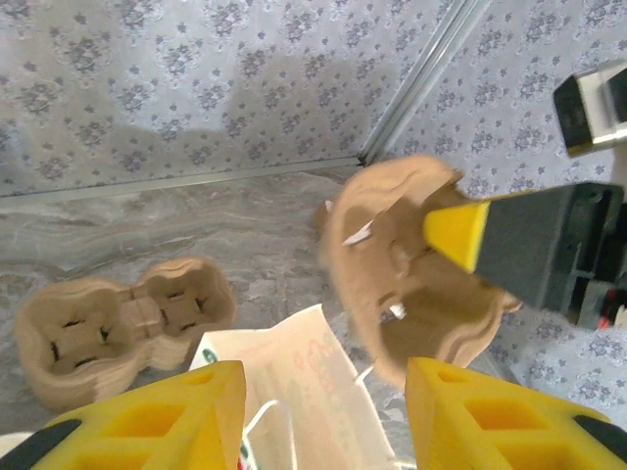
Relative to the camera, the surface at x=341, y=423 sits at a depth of 0.337m.
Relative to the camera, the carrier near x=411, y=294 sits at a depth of 0.221m.
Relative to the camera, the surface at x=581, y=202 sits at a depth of 0.175m.
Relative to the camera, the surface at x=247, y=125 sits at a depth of 0.706m.
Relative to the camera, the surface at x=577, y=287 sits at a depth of 0.178m.
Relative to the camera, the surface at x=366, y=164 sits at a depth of 0.965m.
